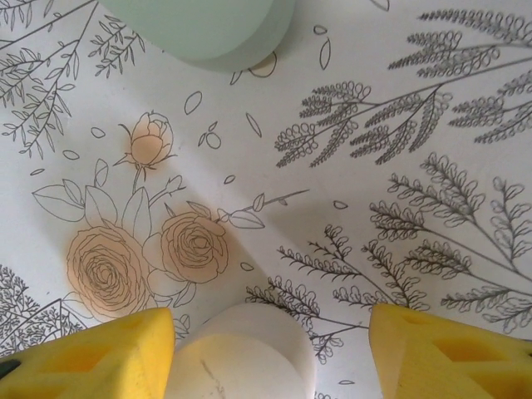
> In the end effector's frame, what is the left/right and up/down move toward the white oval charging case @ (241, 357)? (Unit: inches)
left: 0.3 inches, down: 0.1 inches
